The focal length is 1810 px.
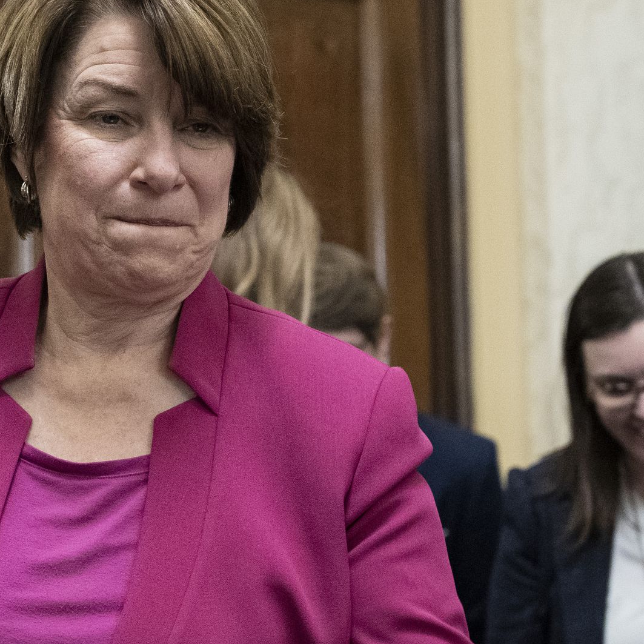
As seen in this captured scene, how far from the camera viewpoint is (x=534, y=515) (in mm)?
2968

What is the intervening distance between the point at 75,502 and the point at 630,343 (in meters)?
1.71

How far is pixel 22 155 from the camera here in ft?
4.68

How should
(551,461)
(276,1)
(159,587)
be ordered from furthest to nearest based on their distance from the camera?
(276,1) → (551,461) → (159,587)

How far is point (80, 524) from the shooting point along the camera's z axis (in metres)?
1.33

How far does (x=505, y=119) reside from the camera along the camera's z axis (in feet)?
13.6

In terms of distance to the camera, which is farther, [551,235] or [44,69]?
[551,235]

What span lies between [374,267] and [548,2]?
78 centimetres

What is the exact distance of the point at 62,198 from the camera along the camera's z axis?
1369 millimetres

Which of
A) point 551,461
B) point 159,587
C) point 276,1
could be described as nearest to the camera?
point 159,587

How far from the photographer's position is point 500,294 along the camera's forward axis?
13.5 feet

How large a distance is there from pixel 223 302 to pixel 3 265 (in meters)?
2.10

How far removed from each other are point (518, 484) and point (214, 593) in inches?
70.6

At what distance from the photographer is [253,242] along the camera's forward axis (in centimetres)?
259

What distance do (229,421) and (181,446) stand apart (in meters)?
0.04

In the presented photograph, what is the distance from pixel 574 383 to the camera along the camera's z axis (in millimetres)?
2974

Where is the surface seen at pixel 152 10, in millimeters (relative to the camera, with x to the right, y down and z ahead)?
(-123, -225, 1326)

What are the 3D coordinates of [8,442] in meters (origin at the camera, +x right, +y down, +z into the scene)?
(-0.23, 0.09, 1.34)

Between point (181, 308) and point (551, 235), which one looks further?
point (551, 235)

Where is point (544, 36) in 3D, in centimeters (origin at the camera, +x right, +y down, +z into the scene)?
(50, -64, 416)

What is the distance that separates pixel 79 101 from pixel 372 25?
2.77 meters

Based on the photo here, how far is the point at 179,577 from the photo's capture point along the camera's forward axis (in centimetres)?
128

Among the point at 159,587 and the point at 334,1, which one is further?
the point at 334,1
